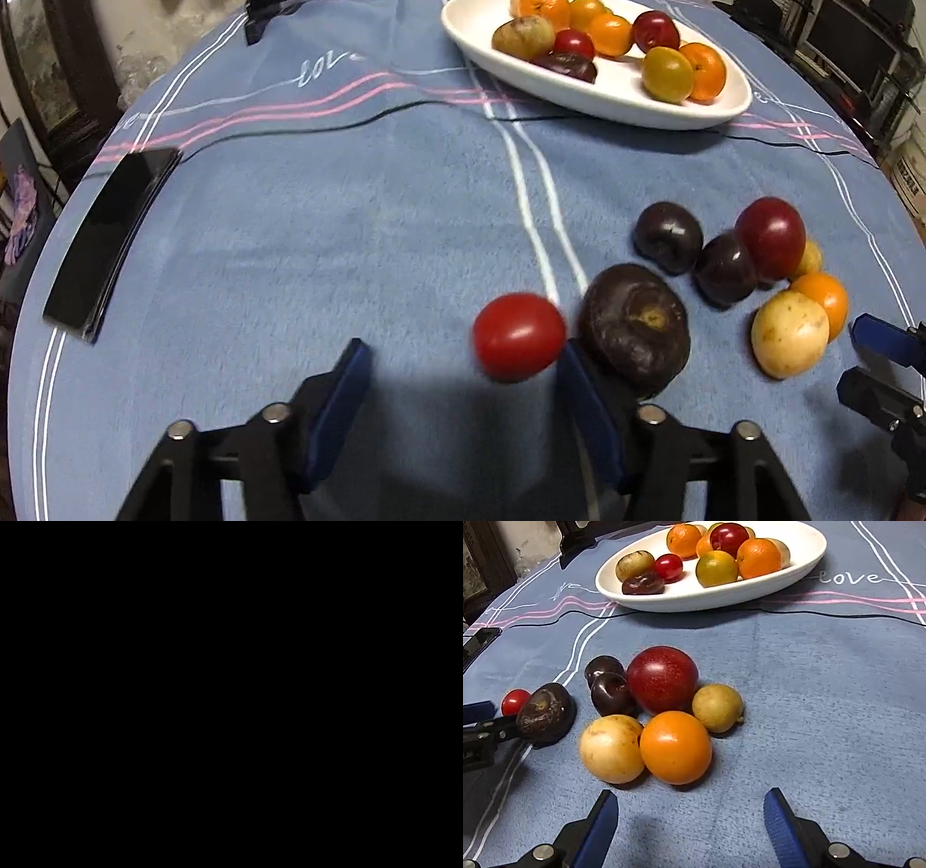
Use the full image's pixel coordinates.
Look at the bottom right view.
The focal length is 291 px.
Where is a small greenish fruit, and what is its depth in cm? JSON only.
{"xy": [717, 707], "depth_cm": 14.7}
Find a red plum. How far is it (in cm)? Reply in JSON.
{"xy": [663, 679], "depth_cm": 15.2}
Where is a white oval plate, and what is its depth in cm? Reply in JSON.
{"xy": [810, 540], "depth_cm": 25.4}
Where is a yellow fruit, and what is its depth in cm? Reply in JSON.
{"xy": [612, 749], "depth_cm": 13.4}
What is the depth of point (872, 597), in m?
0.200
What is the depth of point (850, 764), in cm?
12.8
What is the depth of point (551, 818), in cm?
15.2
